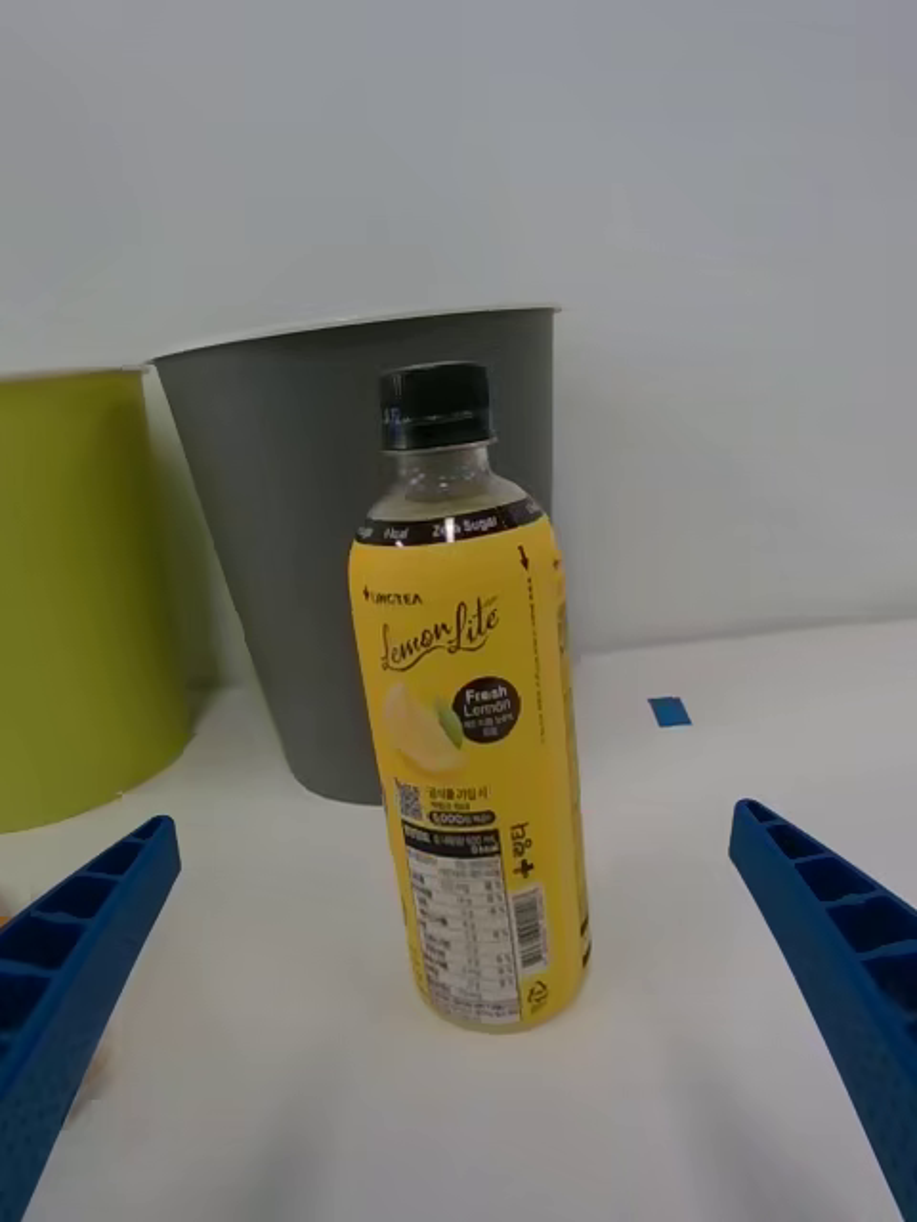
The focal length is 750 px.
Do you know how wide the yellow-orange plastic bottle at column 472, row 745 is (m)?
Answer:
0.059 meters
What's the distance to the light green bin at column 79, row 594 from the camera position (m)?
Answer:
0.385 meters
